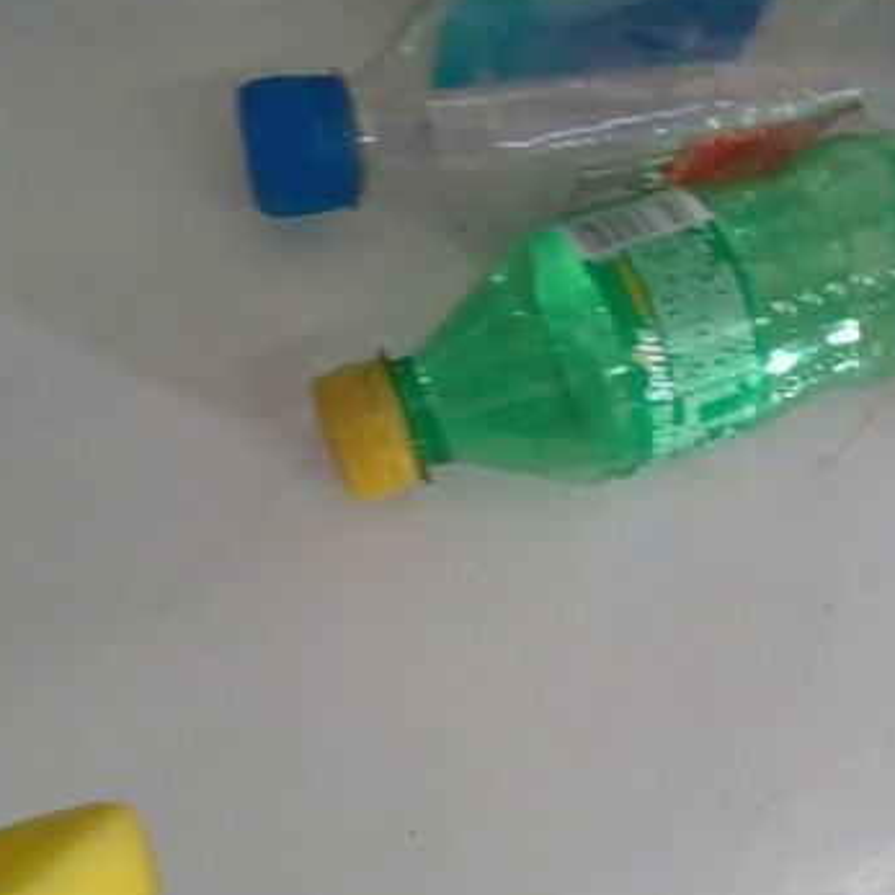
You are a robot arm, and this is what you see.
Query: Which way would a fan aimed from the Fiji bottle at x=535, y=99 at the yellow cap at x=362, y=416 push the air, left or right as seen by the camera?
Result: left
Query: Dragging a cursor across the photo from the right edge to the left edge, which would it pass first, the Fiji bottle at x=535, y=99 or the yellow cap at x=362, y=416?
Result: the Fiji bottle
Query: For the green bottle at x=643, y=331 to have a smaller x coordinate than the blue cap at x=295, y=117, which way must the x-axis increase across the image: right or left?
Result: left
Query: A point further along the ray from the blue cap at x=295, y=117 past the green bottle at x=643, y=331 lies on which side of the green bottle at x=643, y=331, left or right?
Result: right
